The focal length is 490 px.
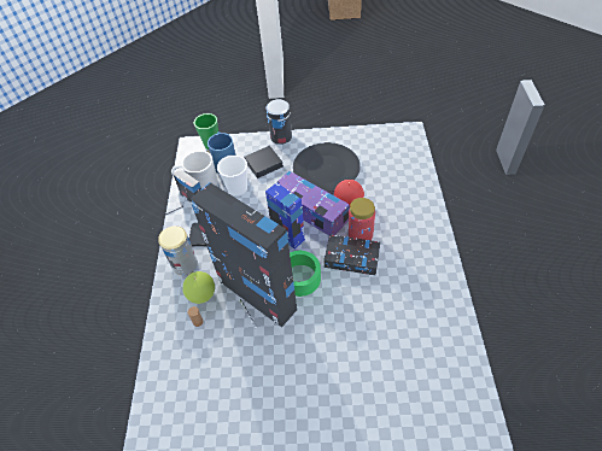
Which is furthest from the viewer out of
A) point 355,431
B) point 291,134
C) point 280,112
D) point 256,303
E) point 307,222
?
point 291,134

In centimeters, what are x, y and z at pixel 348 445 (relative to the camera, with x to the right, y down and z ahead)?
(9.0, 42.2, 94.4)

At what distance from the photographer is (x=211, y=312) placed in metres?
1.13

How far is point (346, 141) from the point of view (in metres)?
1.45

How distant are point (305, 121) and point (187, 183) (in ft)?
5.28

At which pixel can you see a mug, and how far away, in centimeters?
(220, 144), 139.1 centimeters

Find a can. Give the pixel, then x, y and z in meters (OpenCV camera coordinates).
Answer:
(177, 250), at (-0.281, 0.056, 1.112)

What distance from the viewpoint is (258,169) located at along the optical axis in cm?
137.0

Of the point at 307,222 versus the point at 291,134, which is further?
the point at 291,134

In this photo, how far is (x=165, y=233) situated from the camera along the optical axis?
1126mm

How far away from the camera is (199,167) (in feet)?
4.56

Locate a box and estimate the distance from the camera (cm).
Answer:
[317, 204], 122.4 cm

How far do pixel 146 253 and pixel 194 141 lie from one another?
953 mm

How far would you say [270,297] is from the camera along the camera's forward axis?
39.69 inches

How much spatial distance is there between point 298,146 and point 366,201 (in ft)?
1.25

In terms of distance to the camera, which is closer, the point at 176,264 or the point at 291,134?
the point at 176,264

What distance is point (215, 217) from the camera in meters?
0.91

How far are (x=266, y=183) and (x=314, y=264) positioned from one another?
32.4 cm

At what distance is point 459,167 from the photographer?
2.48 meters

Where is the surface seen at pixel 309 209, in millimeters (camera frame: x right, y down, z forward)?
(21, -41, 1220)
